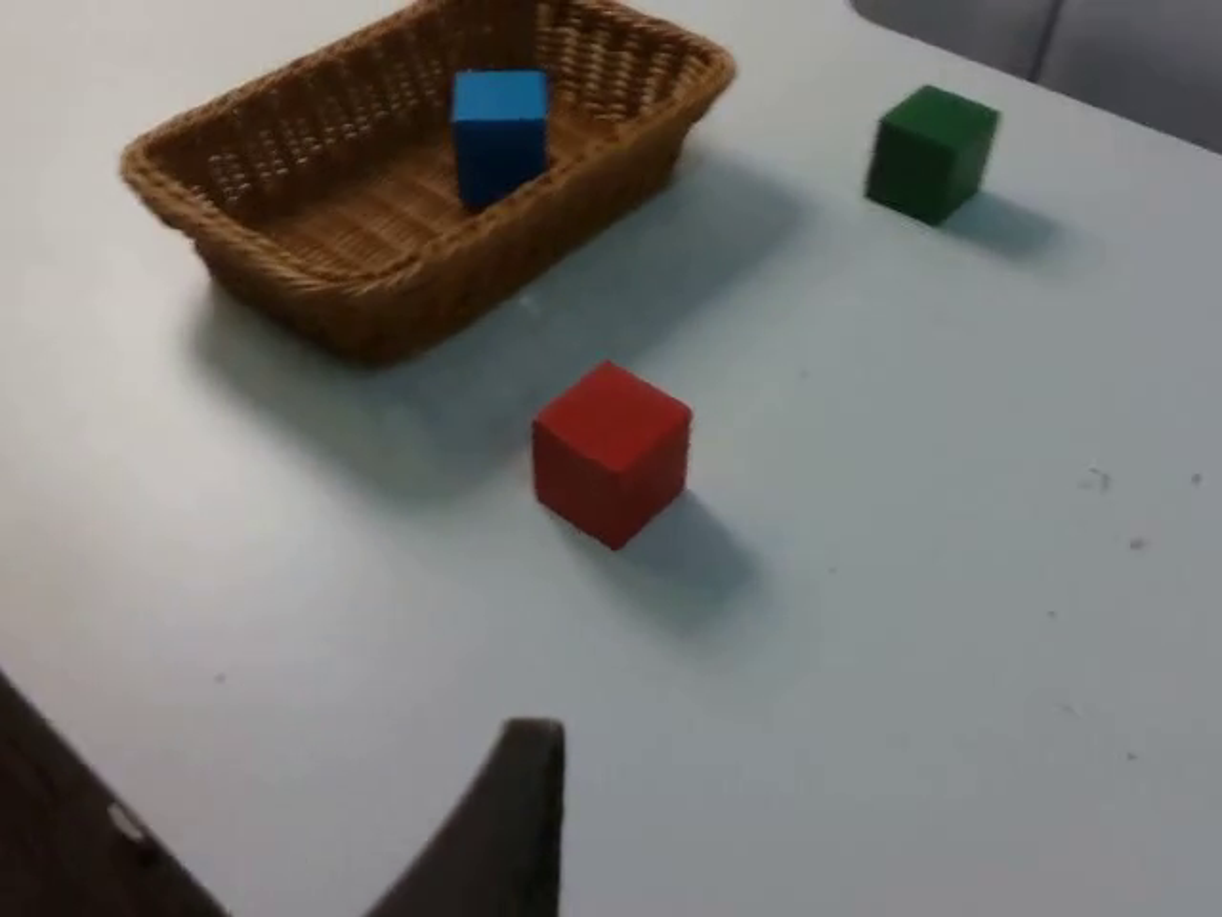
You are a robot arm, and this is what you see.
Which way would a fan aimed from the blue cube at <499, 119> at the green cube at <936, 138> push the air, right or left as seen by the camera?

right

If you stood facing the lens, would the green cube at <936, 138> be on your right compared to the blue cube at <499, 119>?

no

